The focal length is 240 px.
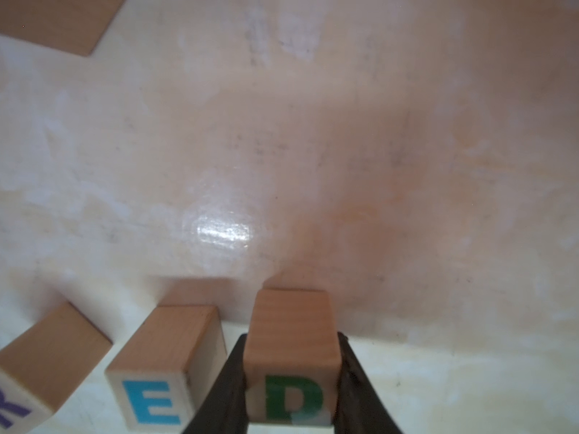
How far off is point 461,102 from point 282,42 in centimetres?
5.8

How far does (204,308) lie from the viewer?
104mm

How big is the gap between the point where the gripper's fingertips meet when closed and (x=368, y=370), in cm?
4.3

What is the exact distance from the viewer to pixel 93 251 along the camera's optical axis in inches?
3.97

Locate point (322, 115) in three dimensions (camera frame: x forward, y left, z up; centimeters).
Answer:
(7.9, -1.1, 3.1)

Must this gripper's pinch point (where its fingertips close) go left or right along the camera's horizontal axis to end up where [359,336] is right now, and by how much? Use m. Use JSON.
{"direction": "right", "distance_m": 0.031}

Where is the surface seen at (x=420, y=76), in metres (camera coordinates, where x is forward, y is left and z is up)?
(0.074, -0.040, 0.040)

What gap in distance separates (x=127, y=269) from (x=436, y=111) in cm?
12.9

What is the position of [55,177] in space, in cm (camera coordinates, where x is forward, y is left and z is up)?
(9.1, 9.0, 1.4)

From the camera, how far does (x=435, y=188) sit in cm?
8.4

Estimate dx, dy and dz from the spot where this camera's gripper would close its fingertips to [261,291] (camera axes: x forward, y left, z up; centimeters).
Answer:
(0.2, 1.1, 2.1)

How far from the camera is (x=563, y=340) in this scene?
0.100 m

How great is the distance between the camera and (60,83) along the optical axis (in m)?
0.080

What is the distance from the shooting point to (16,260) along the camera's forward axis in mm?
105

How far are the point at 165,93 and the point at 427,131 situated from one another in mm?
87

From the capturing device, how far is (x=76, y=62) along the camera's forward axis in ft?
0.255

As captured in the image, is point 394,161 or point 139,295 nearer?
point 394,161

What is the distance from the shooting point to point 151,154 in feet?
0.282

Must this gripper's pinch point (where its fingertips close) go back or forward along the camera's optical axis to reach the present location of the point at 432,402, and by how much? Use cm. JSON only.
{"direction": "forward", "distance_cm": 2.0}

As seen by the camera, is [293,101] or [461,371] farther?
[461,371]

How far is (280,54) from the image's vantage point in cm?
7.4

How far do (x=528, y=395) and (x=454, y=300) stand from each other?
6.1 centimetres

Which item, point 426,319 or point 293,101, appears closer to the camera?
point 293,101

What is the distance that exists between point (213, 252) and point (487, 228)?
0.334 feet

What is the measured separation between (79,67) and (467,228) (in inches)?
5.60
